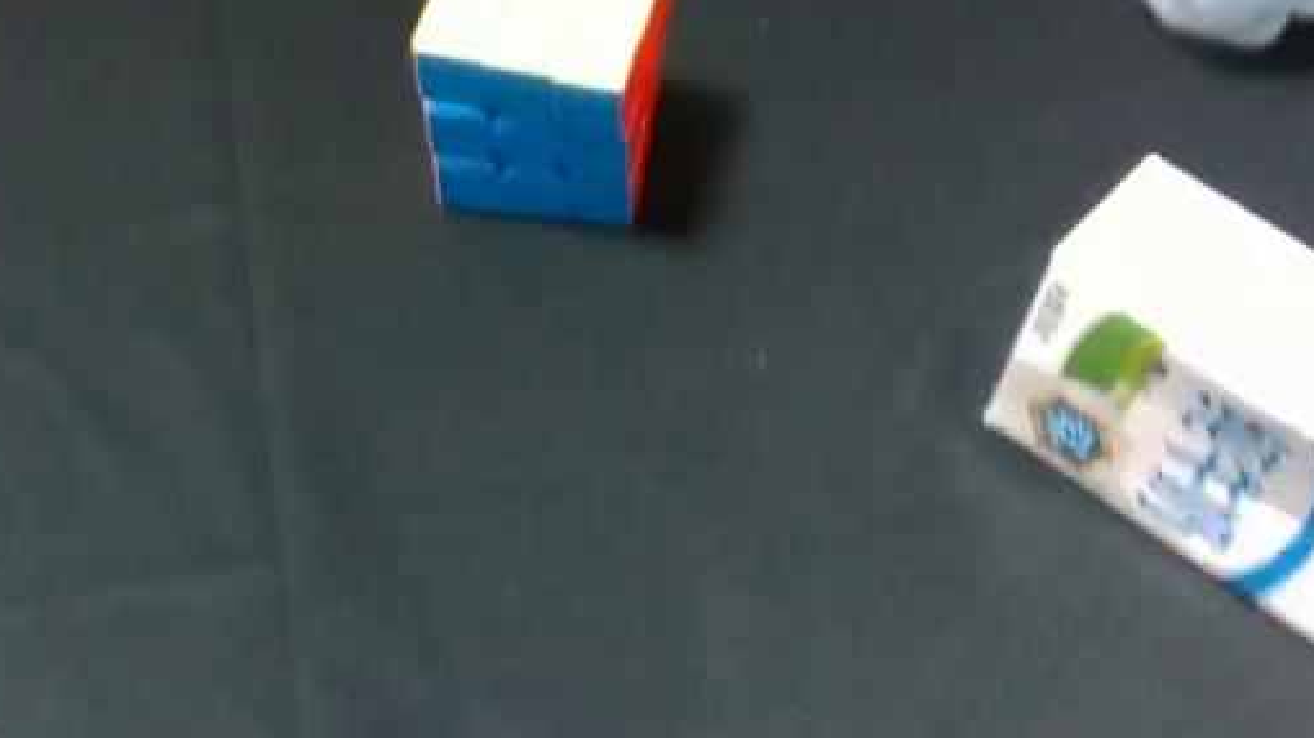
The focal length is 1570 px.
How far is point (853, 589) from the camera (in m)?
0.378
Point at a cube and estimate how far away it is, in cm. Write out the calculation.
Position in the image: (545, 78)
Edges: (414, 55), (658, 84)
Size in the image = √((658 − 414)² + (84 − 55)²) = 246 px
True size ≈ 6.8 cm
Distance from the camera = focal length × true size ÷ size in the image = 1570 × 6.8 ÷ 246 = 43.4 cm
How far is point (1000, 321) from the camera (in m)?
0.414
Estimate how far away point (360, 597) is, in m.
0.382
